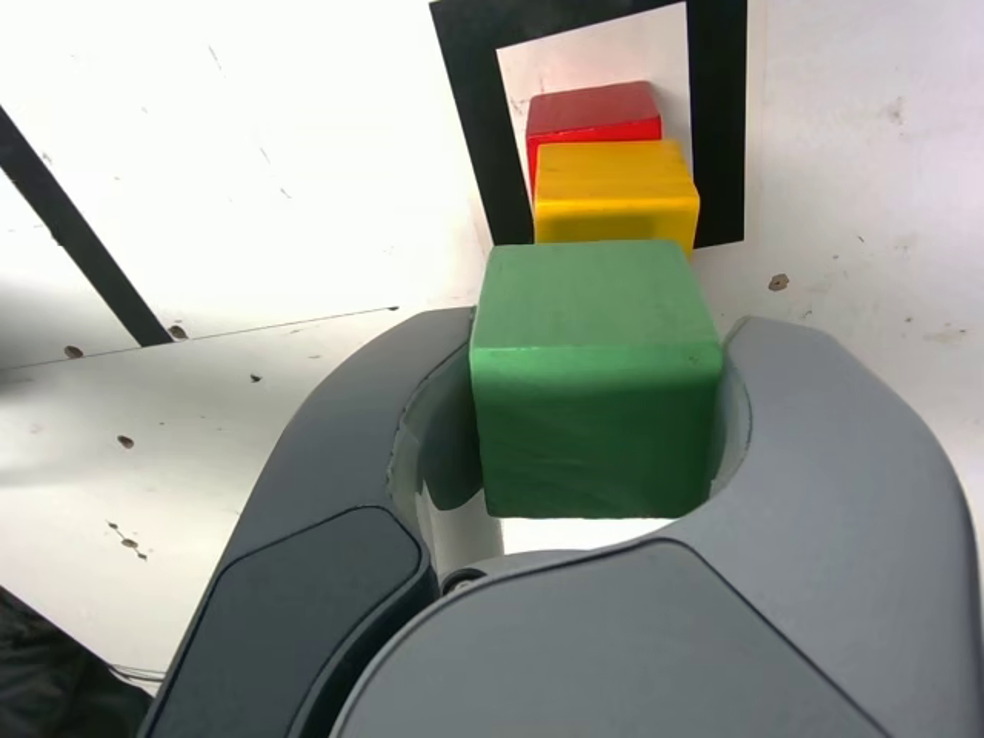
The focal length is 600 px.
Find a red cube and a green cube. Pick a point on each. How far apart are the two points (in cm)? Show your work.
Red cube: pixel (612, 111), depth ≈ 18.2 cm
Green cube: pixel (595, 354), depth ≈ 9.2 cm
Gap in the image plane ≈ 7.9 cm
Depth gap = 18.2 - 9.2 = 9.0 cm
Straight-line distance = √(gap in the image plane² + depth gap²) = √(7.9² + 9.0²) = 12.0 cm
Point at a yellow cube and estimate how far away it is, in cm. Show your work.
Pixel: (623, 191)
Edges: (536, 185), (699, 200)
Apparent size = √((699 - 536)² + (200 - 185)²) = 164 px
Actual size ≈ 4.0 cm
Depth = focal length · actual size / apparent size = 600 · 4.0 / 164 = 14.6 cm
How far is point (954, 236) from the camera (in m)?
0.225
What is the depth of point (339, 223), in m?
0.246
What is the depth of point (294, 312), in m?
0.278
